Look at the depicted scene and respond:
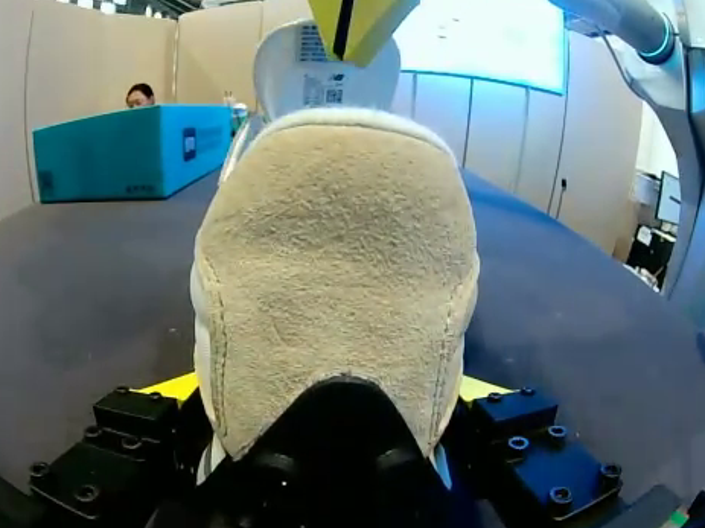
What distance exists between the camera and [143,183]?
391 millimetres

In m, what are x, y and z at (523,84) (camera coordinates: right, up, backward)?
(0.926, 0.930, -1.338)

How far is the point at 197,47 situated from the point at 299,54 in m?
2.881

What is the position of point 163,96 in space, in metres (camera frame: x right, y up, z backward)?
(-1.626, 1.460, -2.177)

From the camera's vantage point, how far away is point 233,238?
7.6 cm

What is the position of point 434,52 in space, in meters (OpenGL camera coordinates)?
(0.483, 1.166, -1.473)

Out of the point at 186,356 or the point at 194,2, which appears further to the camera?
the point at 194,2

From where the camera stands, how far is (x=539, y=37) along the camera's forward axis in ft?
3.804

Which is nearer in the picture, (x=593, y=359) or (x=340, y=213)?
(x=340, y=213)

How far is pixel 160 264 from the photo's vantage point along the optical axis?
0.780 ft

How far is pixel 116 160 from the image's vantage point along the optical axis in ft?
1.206

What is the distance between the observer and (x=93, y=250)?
24.4 centimetres

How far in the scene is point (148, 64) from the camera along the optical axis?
6.257ft

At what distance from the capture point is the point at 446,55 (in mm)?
1452

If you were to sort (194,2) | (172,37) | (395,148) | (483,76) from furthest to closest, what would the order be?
(194,2) → (172,37) → (483,76) → (395,148)

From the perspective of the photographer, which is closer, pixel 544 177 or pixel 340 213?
pixel 340 213

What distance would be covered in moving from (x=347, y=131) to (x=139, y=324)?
17.6cm

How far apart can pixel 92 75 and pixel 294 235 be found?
8.930 ft

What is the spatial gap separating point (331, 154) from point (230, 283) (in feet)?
0.132

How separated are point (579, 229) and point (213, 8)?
3565mm

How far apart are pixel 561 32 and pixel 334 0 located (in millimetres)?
1858

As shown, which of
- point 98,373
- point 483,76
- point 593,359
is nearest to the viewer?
point 98,373

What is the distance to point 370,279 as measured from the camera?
0.254 ft
